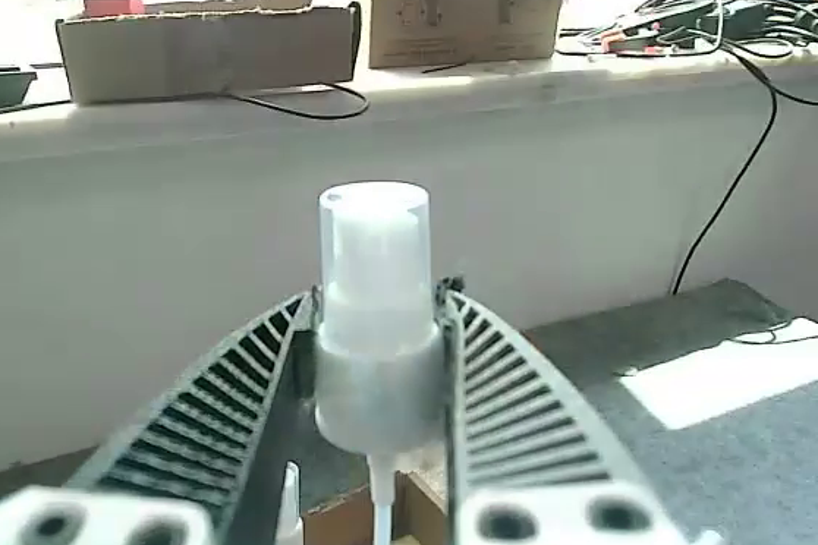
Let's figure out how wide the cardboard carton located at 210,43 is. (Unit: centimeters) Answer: ~5.2 centimeters
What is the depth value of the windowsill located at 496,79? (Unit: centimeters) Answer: ~51.7 centimeters
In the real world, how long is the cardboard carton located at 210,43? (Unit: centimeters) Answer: ~18.3 centimeters
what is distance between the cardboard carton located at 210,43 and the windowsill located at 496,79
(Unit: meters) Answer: ~0.228 meters
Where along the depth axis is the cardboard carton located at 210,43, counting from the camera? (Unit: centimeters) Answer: ~40.8 centimeters
